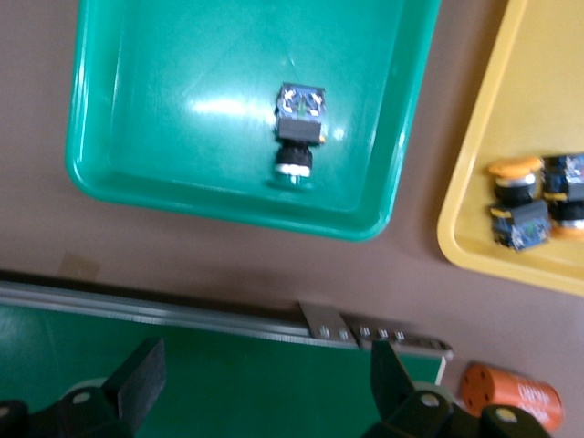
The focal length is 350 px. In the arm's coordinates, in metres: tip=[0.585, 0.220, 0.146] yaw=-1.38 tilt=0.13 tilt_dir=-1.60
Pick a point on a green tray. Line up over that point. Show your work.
Green tray: pixel (179, 78)
Going straight down, the gripper lands at: (258, 264)
Offset right in the picture ≈ -0.060 m
Offset up in the picture ≈ 0.155 m
Picture right, in the arm's axes = (cos(yaw), sin(yaw)) = (cos(-1.38), sin(-1.38)) = (0.190, -0.982)
Picture up, in the arm's axes = (-sin(yaw), cos(yaw)) = (0.982, 0.190)
Move = offset right × picture right + offset up × picture up = -0.060 × (0.190, -0.982) + 0.155 × (0.982, 0.190) = (0.141, 0.088) m
New position = tip + move = (0.585, 0.220) + (0.141, 0.088) = (0.726, 0.308) m
Distance to move = √(0.141² + 0.088²) = 0.166 m
Already lined up (within 0.02 m)? 0.166 ≥ 0.02, so no
